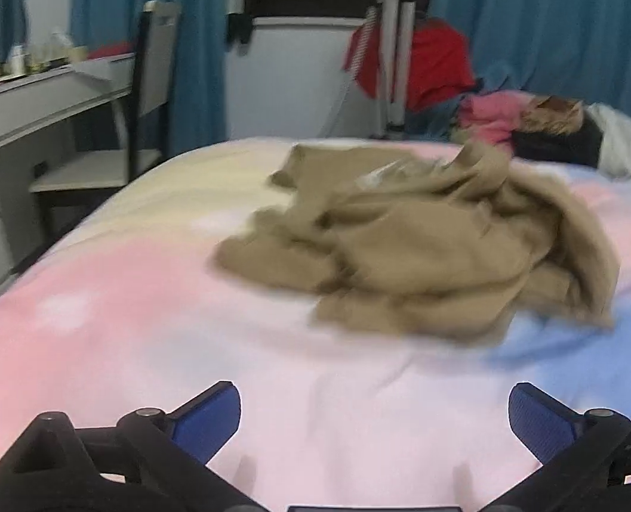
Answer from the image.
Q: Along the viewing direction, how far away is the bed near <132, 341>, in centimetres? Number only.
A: 29.5
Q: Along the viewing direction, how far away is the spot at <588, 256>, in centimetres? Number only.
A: 31.2
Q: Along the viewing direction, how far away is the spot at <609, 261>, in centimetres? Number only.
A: 30.8
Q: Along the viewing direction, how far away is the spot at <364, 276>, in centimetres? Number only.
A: 30.8
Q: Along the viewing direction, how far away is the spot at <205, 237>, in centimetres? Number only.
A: 41.0
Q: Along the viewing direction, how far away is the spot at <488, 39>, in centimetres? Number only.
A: 137.0
